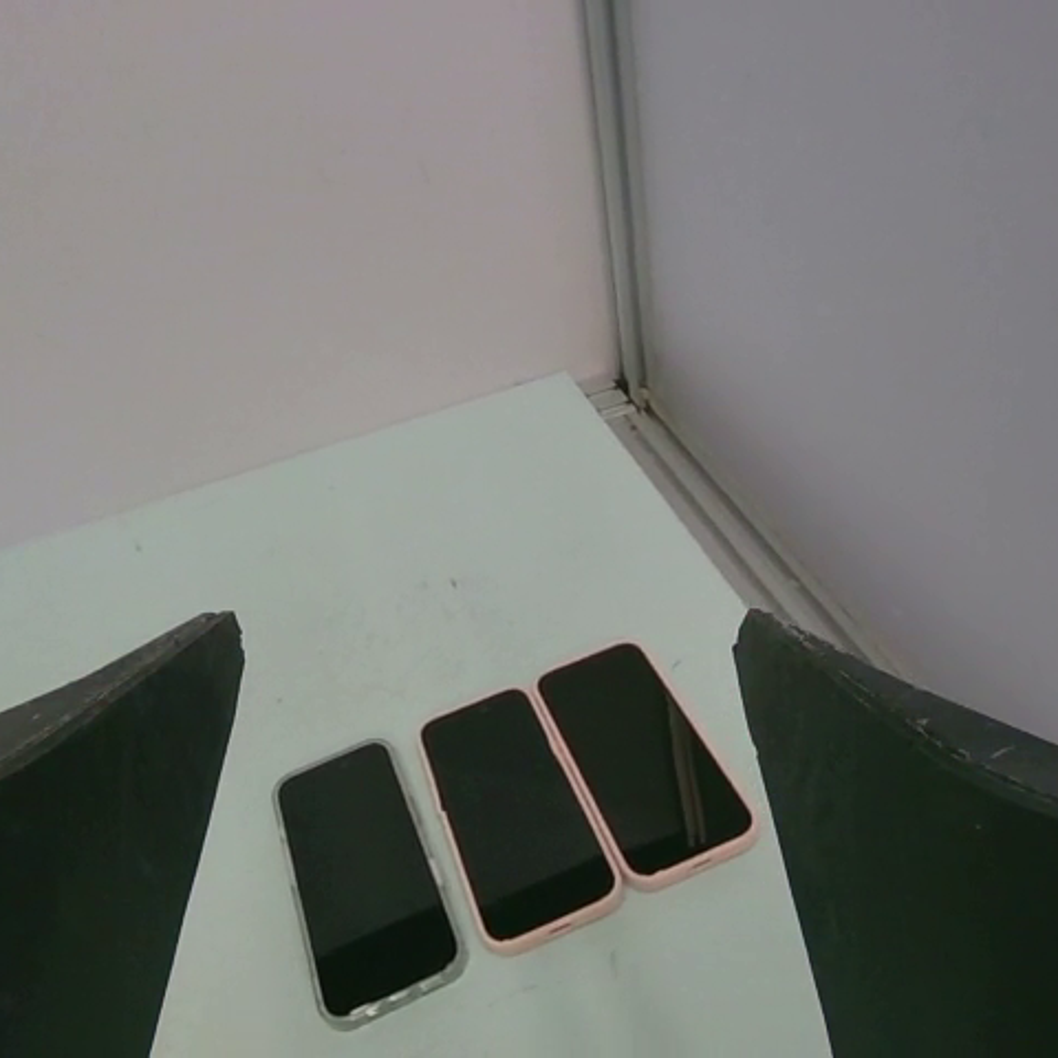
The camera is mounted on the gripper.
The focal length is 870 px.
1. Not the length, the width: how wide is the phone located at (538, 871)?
roughly 7.2 centimetres
